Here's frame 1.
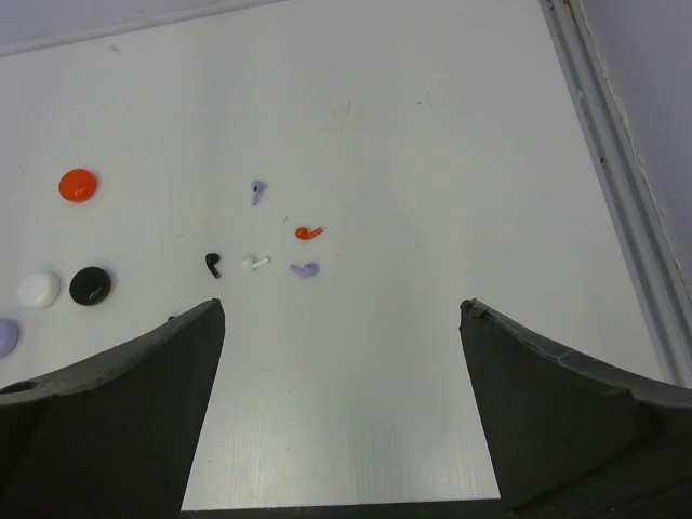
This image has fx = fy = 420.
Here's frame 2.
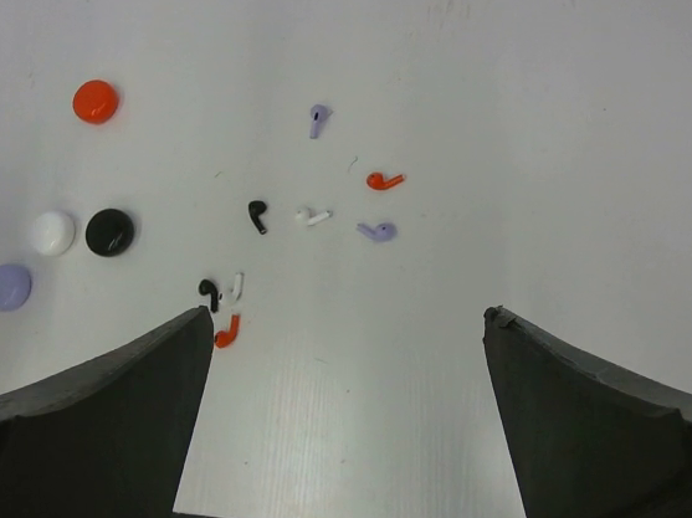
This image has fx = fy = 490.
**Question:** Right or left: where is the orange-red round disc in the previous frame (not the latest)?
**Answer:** Left.

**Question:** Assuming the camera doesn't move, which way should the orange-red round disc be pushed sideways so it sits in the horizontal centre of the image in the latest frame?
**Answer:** Right.

